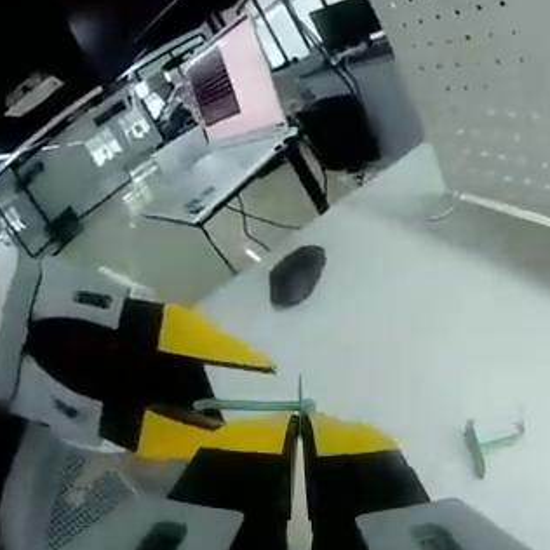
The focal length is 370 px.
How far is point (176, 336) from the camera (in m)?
0.140
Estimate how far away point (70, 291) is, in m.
0.153
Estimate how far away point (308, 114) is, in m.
2.514
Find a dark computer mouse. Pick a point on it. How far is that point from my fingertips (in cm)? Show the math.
Where the fingertips would meet: at (325, 389), depth ≈ 12.8 cm
Dark computer mouse: at (296, 274), depth ≈ 44.9 cm
Forward = object depth − fingertip depth = 44.9 − 12.8 = 32.1 cm
Right of the fingertips ≈ -0.9 cm
Down from the fingertips ≈ -1.3 cm
Distance = √(forward² + right² + down²) = √(32.1² + (-0.9)² + (-1.3)²) = 32.1 cm
